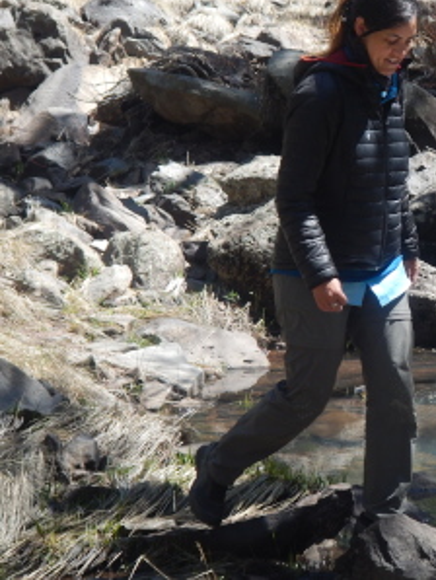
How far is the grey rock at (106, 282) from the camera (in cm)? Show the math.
Edge pixels: (84, 298), (132, 271)
True span ~ 22.2 cm
Apparent span = sqrt((132 - 84)**2 + (298 - 271)**2) = 55 px
Focal length ~ 2950 px
Distance from the camera = focal length * true span / apparent span = 2950 * 22.2 / 55 = 1190.7 cm
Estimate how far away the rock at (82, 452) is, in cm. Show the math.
Edge pixels: (58, 457), (106, 457)
True span ~ 14.8 cm
Apparent span = 106 - 58 = 48 px
Distance from the camera = focal length * true span / apparent span = 2950 * 14.8 / 48 = 909.6 cm
